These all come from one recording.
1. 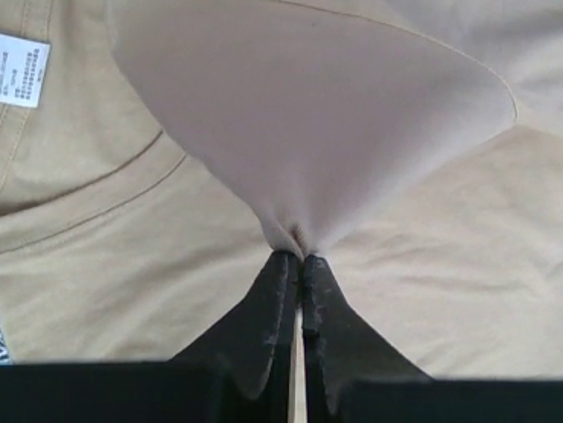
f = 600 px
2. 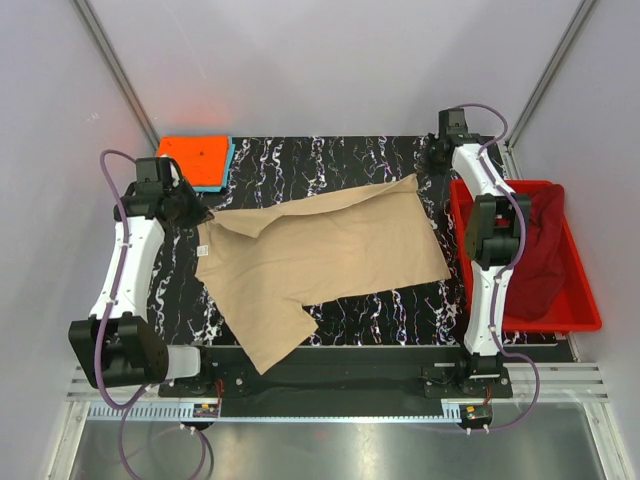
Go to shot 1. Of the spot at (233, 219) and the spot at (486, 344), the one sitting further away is the spot at (486, 344).
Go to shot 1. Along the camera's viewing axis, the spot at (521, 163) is 423 mm out.
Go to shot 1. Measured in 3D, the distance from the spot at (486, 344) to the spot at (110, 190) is 314 mm.
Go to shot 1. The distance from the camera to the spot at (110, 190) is 313 mm.
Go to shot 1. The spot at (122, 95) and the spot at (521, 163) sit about 284 mm from each other.
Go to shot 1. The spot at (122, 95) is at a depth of 301 mm.
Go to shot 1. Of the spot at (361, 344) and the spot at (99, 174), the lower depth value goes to the spot at (361, 344).
